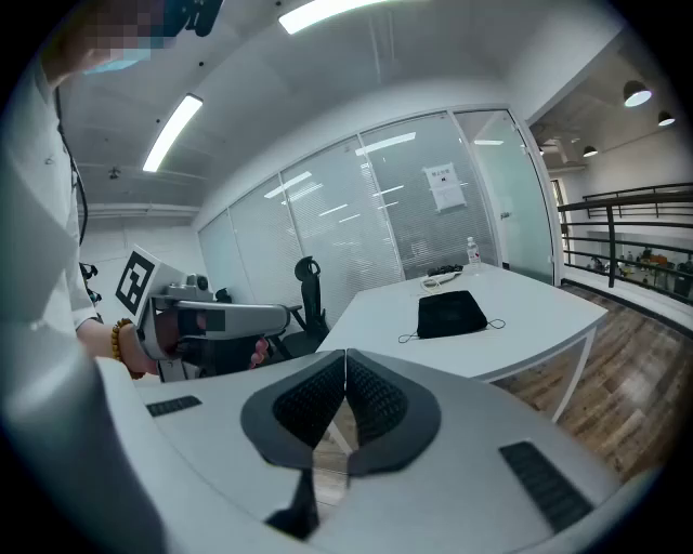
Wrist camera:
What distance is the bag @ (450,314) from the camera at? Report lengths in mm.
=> 536
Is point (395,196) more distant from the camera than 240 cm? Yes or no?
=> no
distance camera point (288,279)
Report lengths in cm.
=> 208.1
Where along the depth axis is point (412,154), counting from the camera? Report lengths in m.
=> 1.427
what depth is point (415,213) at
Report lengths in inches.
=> 61.0
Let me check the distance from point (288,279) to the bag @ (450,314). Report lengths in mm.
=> 1929
